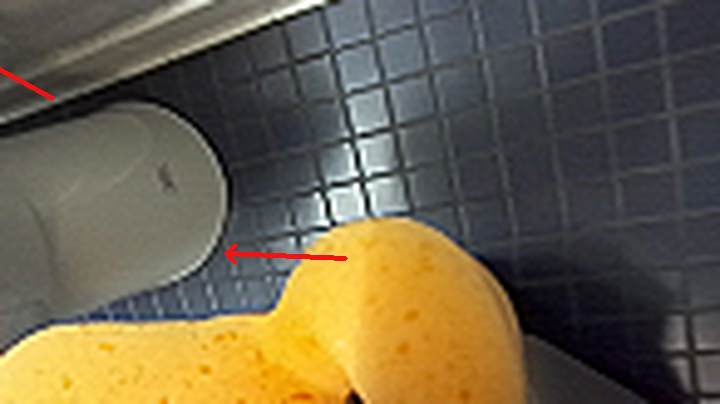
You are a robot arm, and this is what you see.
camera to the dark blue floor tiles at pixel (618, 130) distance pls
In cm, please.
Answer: 45.2
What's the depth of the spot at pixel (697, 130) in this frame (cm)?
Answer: 43.5
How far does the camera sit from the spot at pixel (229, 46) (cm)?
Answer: 52.5
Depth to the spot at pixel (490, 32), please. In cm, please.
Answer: 46.5
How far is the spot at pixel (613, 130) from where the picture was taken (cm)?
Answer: 45.4
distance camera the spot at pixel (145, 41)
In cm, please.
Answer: 46.2
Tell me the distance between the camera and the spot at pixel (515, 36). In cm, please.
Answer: 46.2
